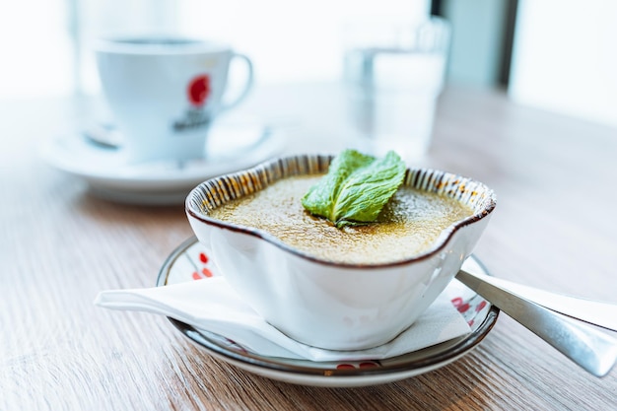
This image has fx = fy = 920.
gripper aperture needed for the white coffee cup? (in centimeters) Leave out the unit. 9.3
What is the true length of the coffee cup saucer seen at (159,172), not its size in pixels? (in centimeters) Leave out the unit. 15.2
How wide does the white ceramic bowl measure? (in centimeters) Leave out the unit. 10.3
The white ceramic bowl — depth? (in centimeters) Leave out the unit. 34.5
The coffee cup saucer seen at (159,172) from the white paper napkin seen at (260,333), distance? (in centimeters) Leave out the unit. 21.7
